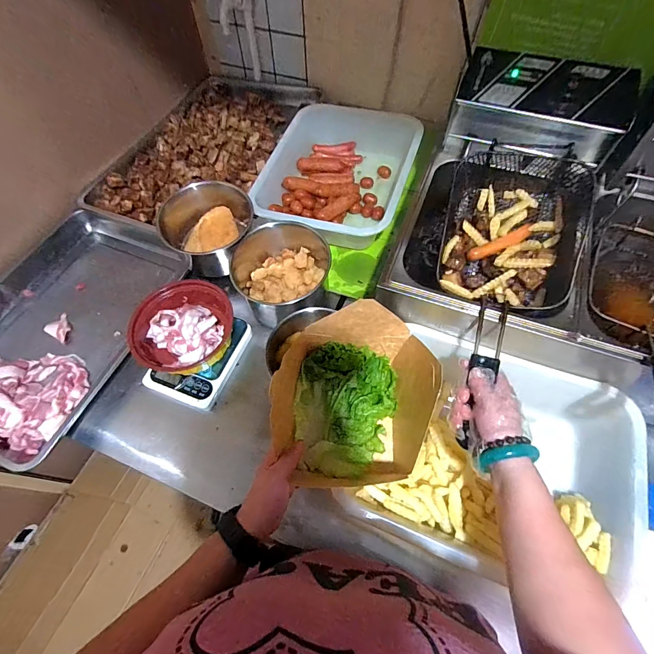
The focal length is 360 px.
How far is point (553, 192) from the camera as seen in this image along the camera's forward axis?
58.7 centimetres

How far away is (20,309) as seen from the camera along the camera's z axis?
701 millimetres

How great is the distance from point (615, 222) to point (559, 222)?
5.58 inches

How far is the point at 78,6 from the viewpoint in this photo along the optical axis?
742 mm

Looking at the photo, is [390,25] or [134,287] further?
[390,25]

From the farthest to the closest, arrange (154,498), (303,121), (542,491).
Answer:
(154,498)
(303,121)
(542,491)

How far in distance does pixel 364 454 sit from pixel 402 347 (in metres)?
0.15

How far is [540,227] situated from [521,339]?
0.716ft

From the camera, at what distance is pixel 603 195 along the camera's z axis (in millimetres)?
615

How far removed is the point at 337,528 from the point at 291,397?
23.0cm

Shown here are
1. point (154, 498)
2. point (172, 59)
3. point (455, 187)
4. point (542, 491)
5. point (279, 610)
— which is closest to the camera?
point (279, 610)

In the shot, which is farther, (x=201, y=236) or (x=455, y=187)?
(x=201, y=236)

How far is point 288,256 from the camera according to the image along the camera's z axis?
716mm

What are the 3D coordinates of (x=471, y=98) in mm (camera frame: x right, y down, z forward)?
(240, -379, 616)

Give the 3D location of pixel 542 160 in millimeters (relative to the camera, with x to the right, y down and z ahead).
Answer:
(336, -260, 578)

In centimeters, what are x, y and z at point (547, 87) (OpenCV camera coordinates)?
(34.6, -37.4, 58.5)

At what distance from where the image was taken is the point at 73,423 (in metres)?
0.57

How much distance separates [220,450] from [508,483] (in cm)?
41.9

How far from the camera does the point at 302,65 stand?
98.7cm

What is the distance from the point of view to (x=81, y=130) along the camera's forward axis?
2.694ft

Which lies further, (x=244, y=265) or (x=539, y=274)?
(x=244, y=265)

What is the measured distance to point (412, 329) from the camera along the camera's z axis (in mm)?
581

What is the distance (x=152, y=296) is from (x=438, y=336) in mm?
485
